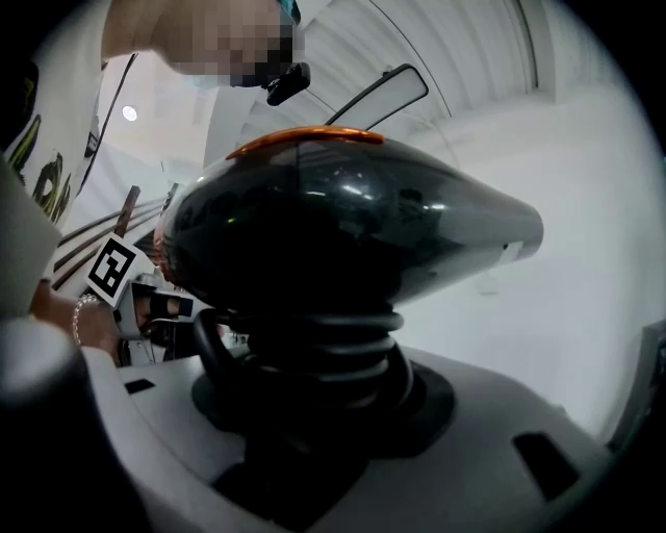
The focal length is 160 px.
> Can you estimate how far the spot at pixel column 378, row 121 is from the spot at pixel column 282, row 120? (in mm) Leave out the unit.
784
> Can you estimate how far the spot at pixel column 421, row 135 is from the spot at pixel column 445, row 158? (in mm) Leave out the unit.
352
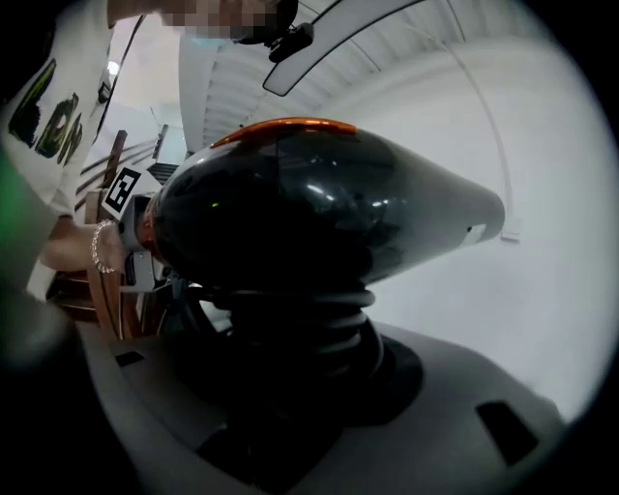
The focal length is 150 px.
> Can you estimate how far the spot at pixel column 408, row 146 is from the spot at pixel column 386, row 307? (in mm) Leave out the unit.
880
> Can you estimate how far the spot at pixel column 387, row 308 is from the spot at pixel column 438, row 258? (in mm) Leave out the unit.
361
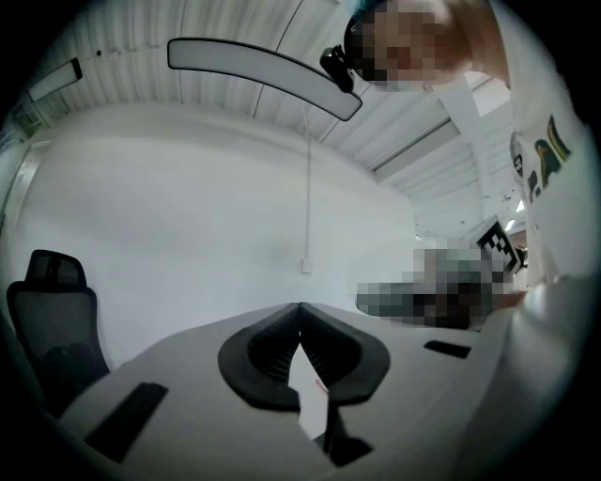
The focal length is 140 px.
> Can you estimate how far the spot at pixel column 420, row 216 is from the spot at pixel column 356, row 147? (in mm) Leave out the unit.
2420
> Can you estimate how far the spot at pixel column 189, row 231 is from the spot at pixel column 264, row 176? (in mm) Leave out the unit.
610
